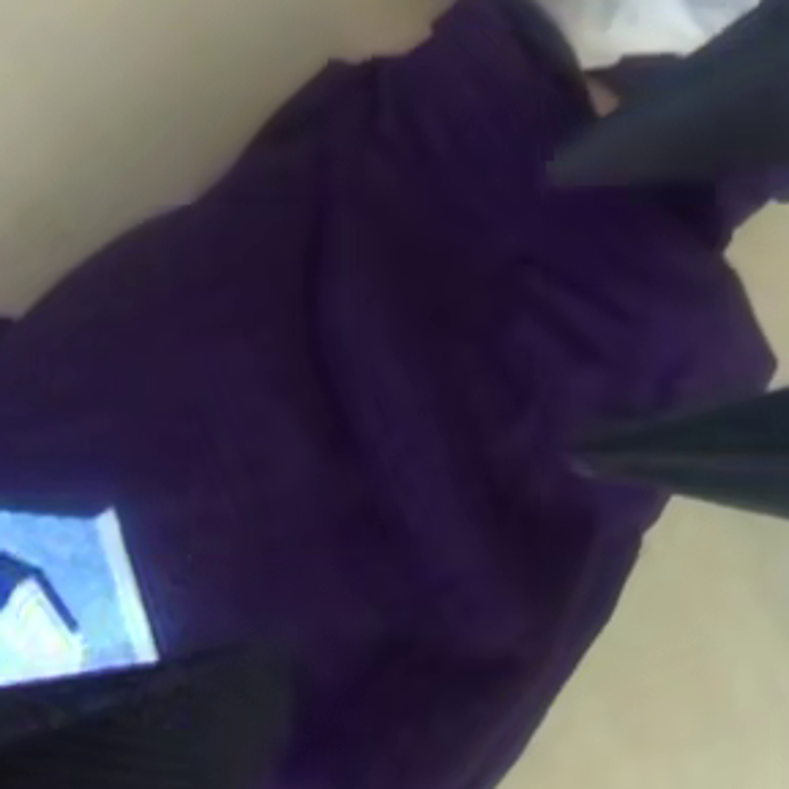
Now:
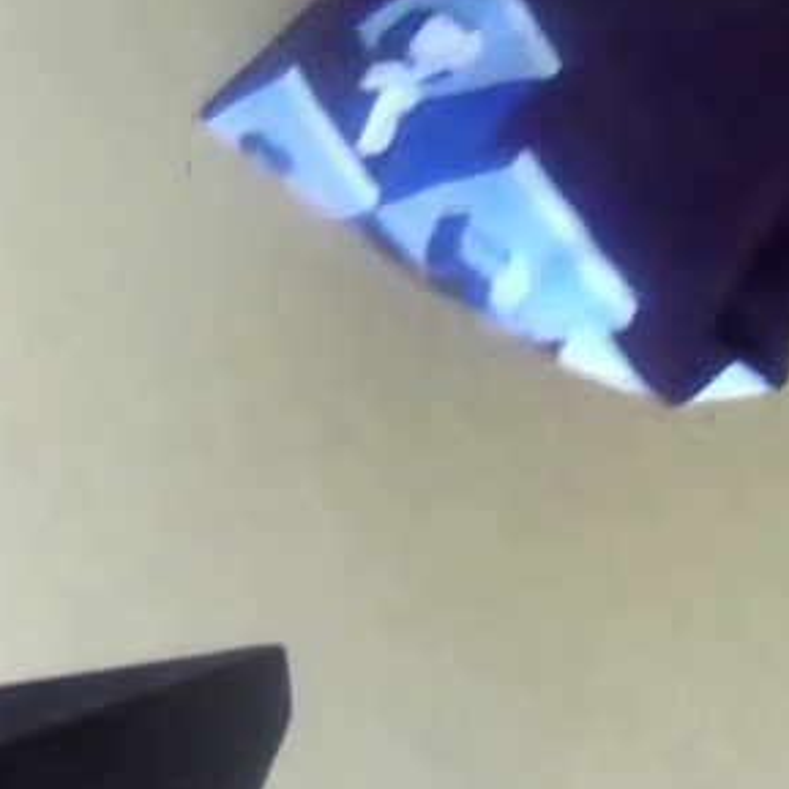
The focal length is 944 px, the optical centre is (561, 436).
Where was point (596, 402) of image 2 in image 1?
hidden
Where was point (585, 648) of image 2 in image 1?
out of view
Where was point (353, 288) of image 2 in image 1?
hidden
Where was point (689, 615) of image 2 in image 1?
out of view
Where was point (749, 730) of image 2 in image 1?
out of view
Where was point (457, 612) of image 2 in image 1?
out of view
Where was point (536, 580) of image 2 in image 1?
out of view
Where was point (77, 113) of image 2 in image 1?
out of view
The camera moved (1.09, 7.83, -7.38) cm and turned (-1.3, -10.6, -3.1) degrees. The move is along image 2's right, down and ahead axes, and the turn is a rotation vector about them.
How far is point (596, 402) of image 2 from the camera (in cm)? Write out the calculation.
Same point in image 1: hidden, so can't triangulate
Depth: about 40.5 cm
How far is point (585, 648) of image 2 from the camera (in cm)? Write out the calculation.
Same point in image 1: out of view, so can't triangulate
Depth: about 36.9 cm
